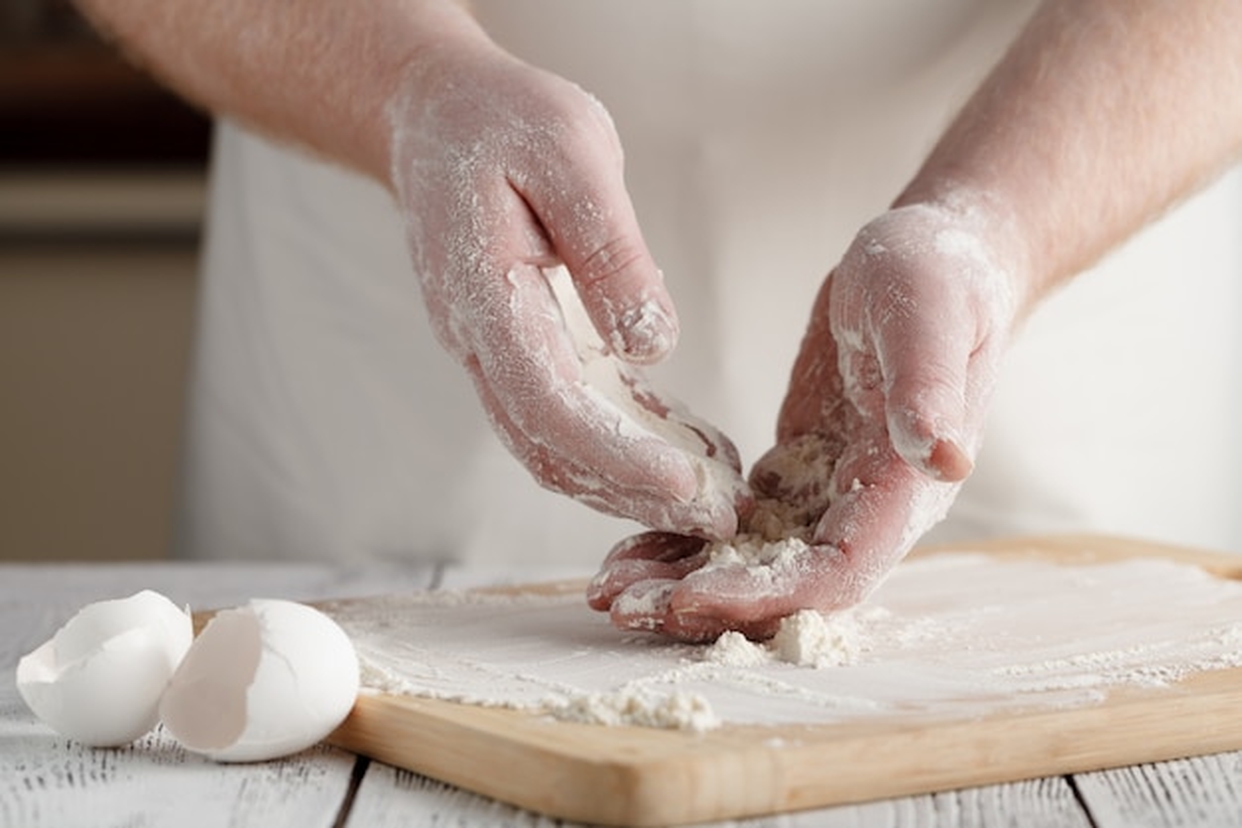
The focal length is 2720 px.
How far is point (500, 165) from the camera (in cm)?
72.8
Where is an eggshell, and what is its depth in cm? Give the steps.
Pixel: (262, 684)
Edges: (165, 723), (352, 646)
Apparent span = sqrt((352 - 165)^2 + (723 - 646)^2) = 202 px
Physical span: about 4.7 cm
Depth = focal length * physical span / apparent span = 2720 * 4.7 / 202 = 63.3 cm
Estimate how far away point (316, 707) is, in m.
0.63
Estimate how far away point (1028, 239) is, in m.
0.79
